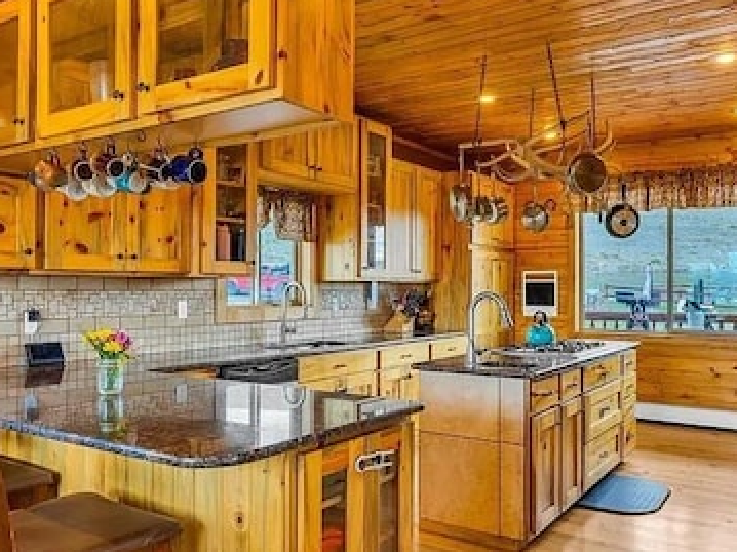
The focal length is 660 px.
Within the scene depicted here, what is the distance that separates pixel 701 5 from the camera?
3.10 meters

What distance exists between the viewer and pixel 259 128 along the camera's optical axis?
7.22 feet

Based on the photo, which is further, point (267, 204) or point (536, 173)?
point (267, 204)

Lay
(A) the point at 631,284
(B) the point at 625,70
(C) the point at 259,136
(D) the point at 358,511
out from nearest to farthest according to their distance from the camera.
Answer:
1. (D) the point at 358,511
2. (C) the point at 259,136
3. (B) the point at 625,70
4. (A) the point at 631,284

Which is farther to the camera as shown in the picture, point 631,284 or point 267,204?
point 631,284

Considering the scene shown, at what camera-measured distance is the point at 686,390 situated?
5779 millimetres

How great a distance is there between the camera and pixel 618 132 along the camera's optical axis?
574 centimetres

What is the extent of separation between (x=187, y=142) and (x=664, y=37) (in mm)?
2629

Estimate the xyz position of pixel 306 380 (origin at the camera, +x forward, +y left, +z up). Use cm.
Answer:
(400, 36, -63)

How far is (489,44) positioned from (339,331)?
99.4 inches

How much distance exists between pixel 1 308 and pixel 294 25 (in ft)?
7.44

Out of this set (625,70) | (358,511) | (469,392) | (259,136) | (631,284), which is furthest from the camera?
(631,284)

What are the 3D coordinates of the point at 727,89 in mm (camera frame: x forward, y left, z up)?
(4426, -2497, 1293)

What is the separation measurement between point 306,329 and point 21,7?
114 inches

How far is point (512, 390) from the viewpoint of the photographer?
3142 mm

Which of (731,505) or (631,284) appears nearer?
(731,505)

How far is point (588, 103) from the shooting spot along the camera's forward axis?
4.85 meters

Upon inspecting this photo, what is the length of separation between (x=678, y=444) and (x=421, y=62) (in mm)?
3651

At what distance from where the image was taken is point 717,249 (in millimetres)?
5972

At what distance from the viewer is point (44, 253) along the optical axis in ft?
10.1

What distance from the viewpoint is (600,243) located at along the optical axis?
651cm

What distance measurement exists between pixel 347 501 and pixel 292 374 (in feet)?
6.57

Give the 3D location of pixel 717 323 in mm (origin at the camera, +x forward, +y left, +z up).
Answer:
(5861, -3242, -440)
